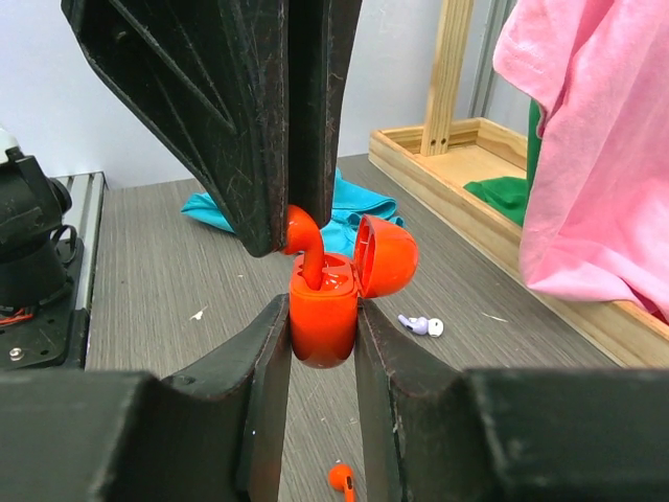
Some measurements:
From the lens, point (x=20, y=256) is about 35.7 centimetres away.
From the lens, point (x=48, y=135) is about 60.2 centimetres away.
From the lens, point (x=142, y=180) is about 68.5 centimetres away.
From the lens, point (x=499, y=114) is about 79.3 centimetres away.
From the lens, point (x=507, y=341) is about 38.0 centimetres away.
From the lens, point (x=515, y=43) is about 26.1 centimetres away.
